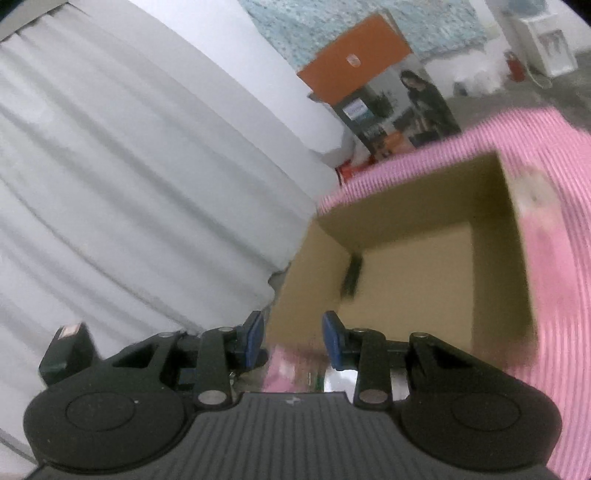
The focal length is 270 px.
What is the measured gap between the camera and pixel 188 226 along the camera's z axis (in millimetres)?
1238

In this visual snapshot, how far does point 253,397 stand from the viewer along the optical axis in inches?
2.28

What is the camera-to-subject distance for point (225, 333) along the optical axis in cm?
9.2

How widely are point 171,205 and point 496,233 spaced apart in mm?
1237

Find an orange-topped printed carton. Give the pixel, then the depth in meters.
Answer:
(354, 63), 0.875 meters

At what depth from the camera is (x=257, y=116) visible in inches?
52.96

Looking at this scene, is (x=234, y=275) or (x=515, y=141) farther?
(x=234, y=275)

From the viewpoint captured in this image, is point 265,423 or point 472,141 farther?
point 472,141

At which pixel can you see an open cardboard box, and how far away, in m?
(424, 192), 0.340 m

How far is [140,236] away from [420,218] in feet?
3.597

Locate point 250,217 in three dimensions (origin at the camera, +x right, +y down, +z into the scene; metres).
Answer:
(-0.226, -0.182, 1.445)

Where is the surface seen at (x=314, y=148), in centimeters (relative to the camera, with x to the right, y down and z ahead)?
(12.0, -58.5, 148.4)

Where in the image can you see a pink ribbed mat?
(553,259)

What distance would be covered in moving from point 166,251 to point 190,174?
0.392m

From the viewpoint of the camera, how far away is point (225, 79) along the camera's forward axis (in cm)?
117.9

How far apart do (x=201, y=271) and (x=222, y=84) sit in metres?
0.959

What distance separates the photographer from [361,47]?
2.665 feet

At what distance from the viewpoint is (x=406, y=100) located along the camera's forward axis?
3.138ft

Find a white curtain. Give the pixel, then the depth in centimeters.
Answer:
(129, 166), 104.9 centimeters

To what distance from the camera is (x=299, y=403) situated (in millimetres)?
56

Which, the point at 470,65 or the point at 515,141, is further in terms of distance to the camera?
the point at 470,65
